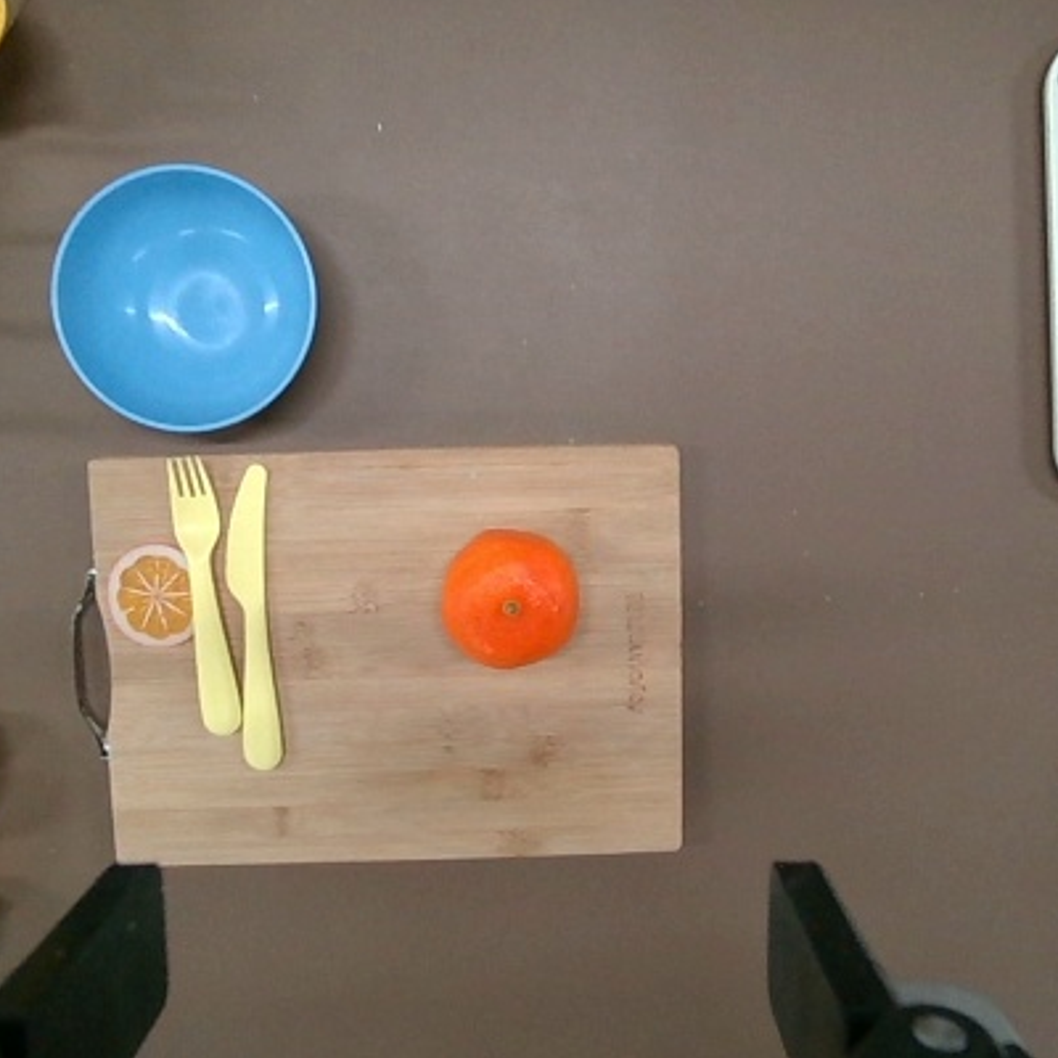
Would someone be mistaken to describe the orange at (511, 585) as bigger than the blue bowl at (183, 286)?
yes
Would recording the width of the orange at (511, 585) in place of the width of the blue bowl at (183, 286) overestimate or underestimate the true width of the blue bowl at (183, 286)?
underestimate
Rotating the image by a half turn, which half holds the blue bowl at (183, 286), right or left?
right
